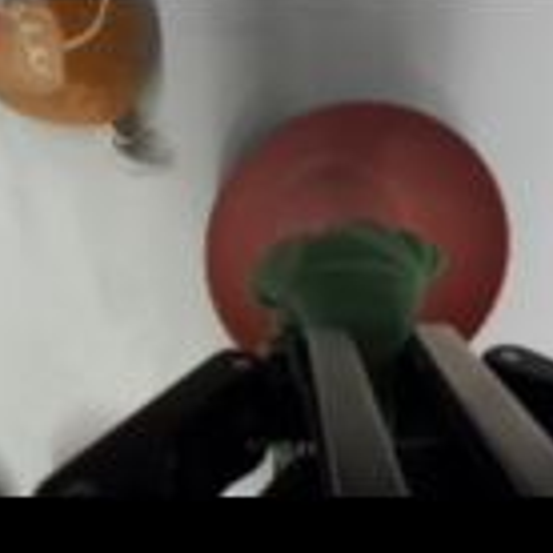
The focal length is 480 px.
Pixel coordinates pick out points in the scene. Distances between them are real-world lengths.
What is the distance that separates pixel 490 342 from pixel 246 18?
0.908 ft

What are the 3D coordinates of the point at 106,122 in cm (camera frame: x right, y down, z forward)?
(-9.2, -8.4, 25.3)

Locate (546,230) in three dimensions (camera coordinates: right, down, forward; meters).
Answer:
(0.182, -0.032, 0.338)

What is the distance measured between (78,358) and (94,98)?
7.71 inches

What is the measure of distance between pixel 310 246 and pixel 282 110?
195 millimetres

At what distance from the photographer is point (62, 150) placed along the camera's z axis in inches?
12.17

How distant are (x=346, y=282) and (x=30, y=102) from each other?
0.20 m

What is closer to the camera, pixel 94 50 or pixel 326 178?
pixel 94 50

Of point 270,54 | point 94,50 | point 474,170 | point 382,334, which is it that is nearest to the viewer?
point 382,334

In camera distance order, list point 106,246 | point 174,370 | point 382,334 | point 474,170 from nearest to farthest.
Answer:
point 382,334 → point 474,170 → point 106,246 → point 174,370

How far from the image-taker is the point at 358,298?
130 millimetres

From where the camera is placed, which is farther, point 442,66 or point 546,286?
point 546,286

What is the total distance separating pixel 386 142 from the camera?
0.954 feet

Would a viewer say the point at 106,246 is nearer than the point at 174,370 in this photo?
Yes

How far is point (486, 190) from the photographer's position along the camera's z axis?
0.905ft

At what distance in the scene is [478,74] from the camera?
30.9 centimetres

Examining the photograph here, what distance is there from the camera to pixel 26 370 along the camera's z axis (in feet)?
1.15

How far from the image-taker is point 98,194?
318 millimetres

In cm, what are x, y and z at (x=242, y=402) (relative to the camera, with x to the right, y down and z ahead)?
(-0.7, 2.7, 10.5)

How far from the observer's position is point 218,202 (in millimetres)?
261

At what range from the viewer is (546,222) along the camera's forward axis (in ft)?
1.10

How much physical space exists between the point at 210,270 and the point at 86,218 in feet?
0.36

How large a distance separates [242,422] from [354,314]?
41 millimetres
